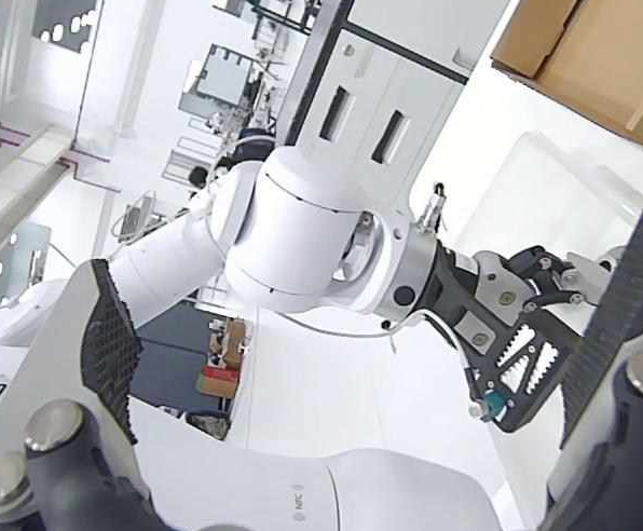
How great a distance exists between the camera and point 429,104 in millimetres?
1164

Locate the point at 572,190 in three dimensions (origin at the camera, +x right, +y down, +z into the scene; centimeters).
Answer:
(25.8, -7.7, 51.5)

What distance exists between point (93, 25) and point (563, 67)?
257.03 inches

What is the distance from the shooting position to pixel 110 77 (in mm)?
6128

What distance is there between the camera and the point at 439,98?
115.7 centimetres

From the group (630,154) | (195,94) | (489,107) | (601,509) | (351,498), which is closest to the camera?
(601,509)

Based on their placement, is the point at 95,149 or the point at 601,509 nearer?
the point at 601,509

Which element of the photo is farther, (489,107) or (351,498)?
(489,107)

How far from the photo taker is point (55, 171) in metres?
6.299

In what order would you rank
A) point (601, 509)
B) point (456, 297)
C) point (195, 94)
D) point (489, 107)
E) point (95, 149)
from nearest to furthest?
point (601, 509)
point (456, 297)
point (489, 107)
point (195, 94)
point (95, 149)

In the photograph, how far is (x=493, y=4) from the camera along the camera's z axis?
40.47 inches

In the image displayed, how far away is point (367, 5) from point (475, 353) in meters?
0.895

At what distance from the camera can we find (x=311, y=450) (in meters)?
3.201

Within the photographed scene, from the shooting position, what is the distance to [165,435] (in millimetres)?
521

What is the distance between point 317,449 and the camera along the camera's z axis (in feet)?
10.185

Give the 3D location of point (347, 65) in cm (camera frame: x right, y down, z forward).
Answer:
(4.2, -41.4, 105.9)

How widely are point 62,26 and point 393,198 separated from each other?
241.05 inches

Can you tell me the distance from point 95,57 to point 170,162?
140.9 cm

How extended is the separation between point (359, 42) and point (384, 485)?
2.786 feet

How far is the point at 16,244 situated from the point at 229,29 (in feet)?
11.337

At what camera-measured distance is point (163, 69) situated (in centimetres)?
603.5

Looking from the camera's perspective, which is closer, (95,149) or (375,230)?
(375,230)

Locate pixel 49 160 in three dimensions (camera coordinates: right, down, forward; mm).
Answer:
(-3148, -1197, 6190)
